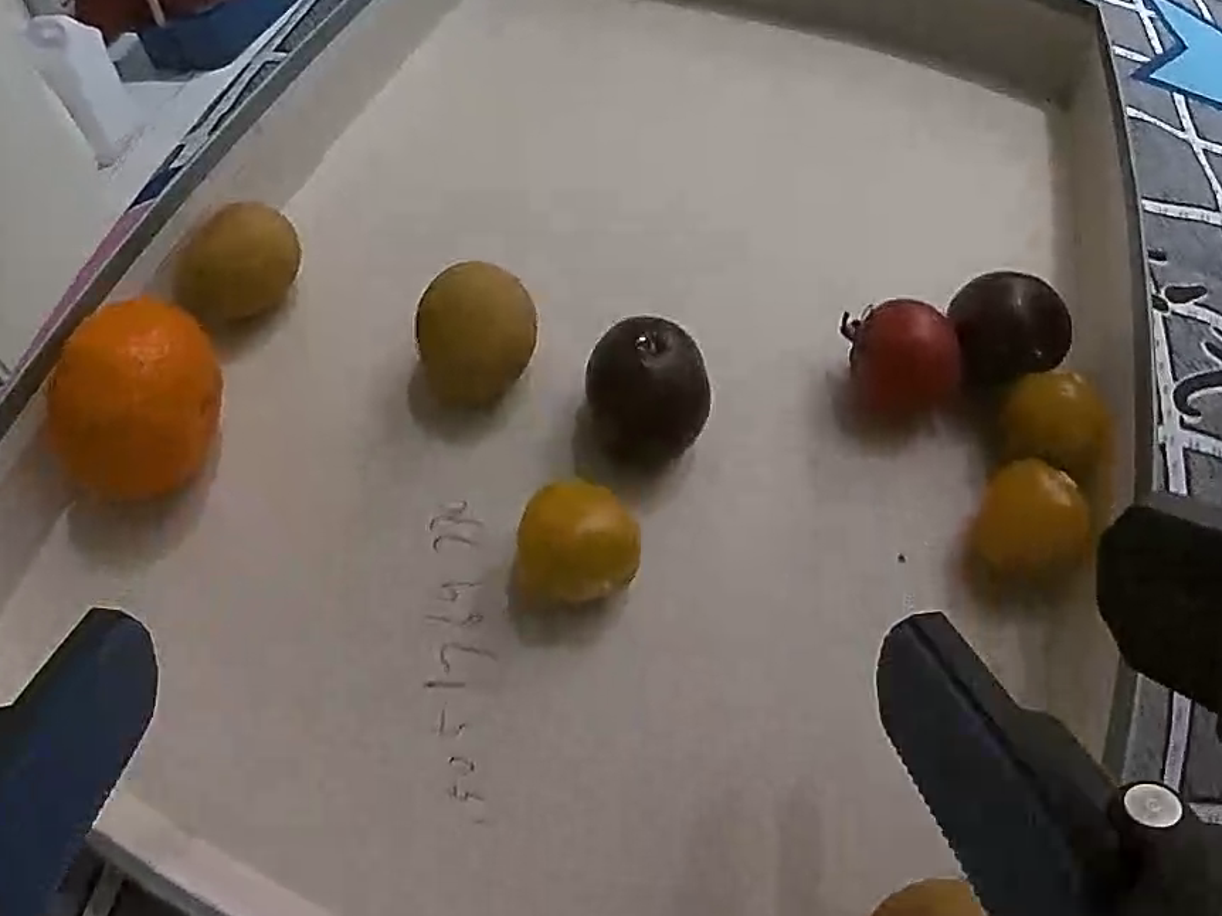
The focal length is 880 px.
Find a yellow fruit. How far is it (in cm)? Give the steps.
Position in the image: (579, 538)
Endpoints: (576, 479), (576, 604)
Size in pixels = 604 - 479 = 125 px
True size ~ 2.1 cm
Distance from the camera = focal length * true size / size in pixels = 880 * 2.1 / 125 = 14.8 cm
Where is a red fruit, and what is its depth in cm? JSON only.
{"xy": [902, 346], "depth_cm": 16.0}
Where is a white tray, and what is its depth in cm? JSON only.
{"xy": [603, 864], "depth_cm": 12.9}
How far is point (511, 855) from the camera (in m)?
0.131
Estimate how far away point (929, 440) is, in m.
0.169
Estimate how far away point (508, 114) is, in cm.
23.9
